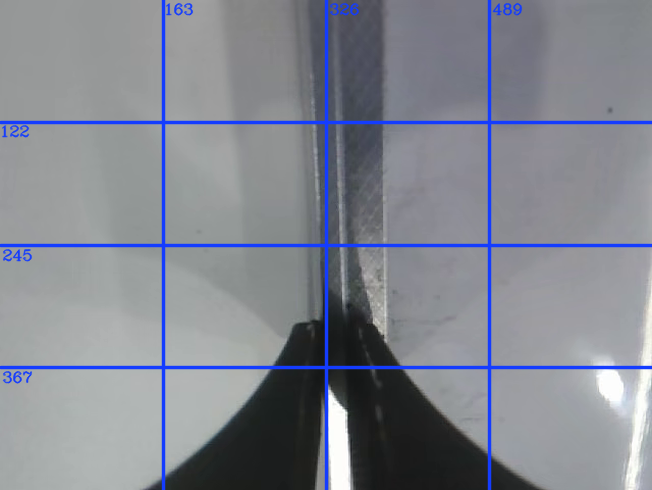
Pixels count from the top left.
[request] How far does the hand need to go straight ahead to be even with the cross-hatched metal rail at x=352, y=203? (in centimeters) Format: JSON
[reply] {"answer_cm": 1.2}
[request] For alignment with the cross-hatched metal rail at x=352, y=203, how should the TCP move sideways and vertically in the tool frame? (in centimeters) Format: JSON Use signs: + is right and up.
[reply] {"right_cm": 0.3, "up_cm": 4.0}
